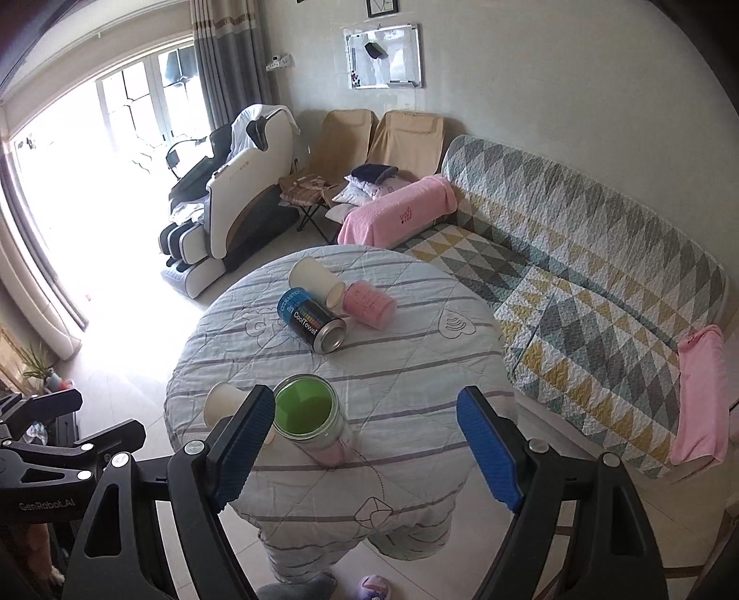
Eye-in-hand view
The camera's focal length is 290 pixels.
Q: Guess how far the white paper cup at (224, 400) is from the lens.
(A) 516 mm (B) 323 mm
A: B
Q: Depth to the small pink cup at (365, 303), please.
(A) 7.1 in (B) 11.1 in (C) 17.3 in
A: C
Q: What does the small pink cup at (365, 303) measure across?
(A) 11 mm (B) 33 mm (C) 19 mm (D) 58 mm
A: D
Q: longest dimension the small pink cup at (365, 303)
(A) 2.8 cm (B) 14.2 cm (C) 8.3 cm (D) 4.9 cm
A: C
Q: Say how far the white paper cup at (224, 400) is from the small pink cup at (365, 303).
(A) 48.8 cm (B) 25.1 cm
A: B
